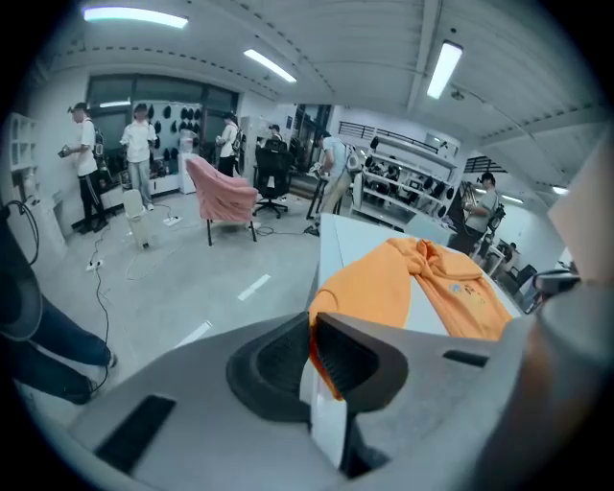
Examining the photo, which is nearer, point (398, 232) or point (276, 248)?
point (398, 232)

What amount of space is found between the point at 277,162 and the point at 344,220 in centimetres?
171.1

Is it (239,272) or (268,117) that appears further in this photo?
(268,117)

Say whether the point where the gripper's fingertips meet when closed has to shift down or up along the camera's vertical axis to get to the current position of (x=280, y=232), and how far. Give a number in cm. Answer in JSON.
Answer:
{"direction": "up", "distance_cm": 18.6}

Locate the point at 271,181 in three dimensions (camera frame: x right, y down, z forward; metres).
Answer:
(-0.545, -0.867, 1.933)

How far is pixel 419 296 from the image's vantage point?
8.93 inches

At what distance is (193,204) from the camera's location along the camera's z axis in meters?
2.075

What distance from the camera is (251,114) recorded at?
3018 millimetres

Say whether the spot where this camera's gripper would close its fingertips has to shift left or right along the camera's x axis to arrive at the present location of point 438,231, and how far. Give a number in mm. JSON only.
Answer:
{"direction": "right", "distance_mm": 1935}

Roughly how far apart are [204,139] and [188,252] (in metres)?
3.257

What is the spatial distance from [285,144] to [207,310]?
203.4 cm

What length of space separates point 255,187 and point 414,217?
101.92 inches

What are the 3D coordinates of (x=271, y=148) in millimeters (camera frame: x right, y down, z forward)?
(-497, -1228, 1650)

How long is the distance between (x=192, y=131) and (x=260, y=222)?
2.581 m

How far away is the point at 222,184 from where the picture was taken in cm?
113.2

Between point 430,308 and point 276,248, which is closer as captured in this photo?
point 430,308

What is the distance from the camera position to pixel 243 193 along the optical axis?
4.191 feet

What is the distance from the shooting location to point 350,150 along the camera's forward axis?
1.484 meters

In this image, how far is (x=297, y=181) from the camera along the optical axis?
4.054 meters

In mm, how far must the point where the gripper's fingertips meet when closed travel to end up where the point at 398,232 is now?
551

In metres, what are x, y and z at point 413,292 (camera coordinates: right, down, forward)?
(0.201, 0.096, 0.237)

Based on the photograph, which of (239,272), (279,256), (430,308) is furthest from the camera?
(279,256)

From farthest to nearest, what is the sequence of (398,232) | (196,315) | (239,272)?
(239,272) → (196,315) → (398,232)

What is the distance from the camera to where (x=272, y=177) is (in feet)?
6.286

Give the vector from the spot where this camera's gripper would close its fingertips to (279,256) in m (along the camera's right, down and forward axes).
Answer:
(-0.321, 0.096, 1.390)

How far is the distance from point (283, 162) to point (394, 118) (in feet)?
27.400

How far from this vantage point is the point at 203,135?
2436mm
